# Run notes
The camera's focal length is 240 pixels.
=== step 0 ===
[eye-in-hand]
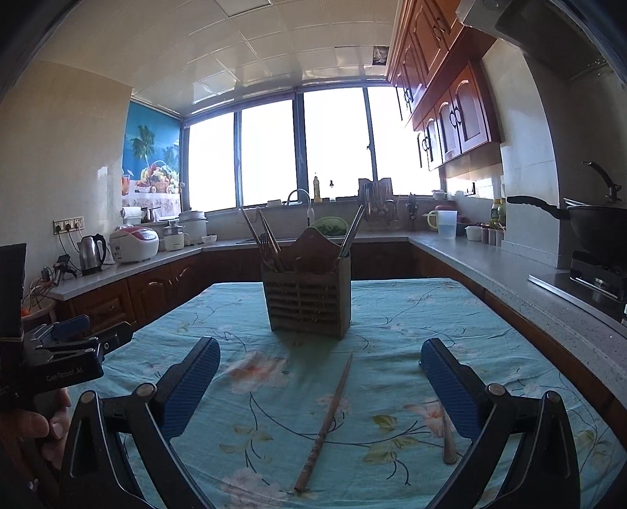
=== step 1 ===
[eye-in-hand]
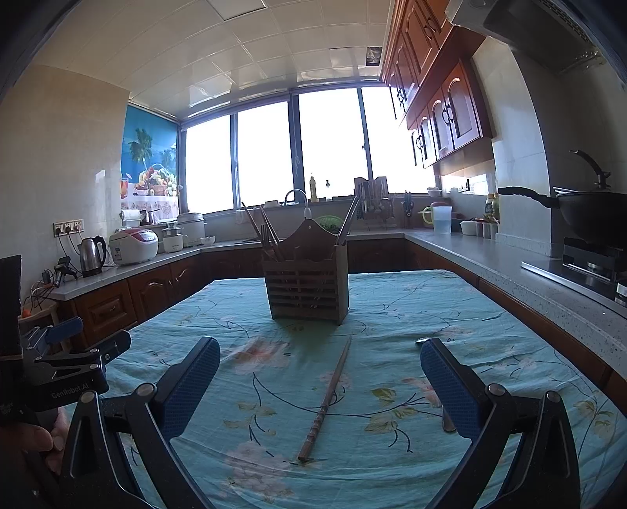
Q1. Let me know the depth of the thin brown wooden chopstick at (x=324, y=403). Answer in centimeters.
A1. The thin brown wooden chopstick at (x=324, y=403) sits about 22.6 cm away.

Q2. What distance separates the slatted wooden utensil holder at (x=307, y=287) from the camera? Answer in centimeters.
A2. I'd say 42.8 cm.

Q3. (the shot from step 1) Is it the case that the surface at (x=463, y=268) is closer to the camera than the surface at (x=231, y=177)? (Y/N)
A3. Y

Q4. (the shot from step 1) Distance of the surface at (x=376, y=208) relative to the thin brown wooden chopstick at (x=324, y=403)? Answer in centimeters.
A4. It comes to 174.5 cm.

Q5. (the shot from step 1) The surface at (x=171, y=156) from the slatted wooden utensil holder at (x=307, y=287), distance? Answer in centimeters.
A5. Roughly 256.5 cm in a straight line.

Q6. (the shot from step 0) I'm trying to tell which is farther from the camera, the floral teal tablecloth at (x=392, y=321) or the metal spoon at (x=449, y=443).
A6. I'd go with the floral teal tablecloth.

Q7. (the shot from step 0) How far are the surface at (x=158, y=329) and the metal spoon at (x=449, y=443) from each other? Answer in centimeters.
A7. Somewhere around 55.2 cm.

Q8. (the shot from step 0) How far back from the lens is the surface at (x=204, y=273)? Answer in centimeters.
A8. About 165.7 cm from the camera.

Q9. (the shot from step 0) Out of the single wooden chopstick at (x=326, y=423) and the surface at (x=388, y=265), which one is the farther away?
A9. My answer is the surface at (x=388, y=265).

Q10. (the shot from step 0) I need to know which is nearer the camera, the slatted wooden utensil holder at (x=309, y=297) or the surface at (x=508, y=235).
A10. Going with the slatted wooden utensil holder at (x=309, y=297).

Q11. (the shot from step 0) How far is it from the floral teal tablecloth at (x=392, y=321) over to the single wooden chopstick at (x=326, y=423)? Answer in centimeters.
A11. Around 27.1 cm, point to point.

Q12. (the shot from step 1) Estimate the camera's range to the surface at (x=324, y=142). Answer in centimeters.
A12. I'd say 206.4 cm.

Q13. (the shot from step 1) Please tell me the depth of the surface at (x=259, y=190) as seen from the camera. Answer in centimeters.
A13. Somewhere near 223.6 cm.

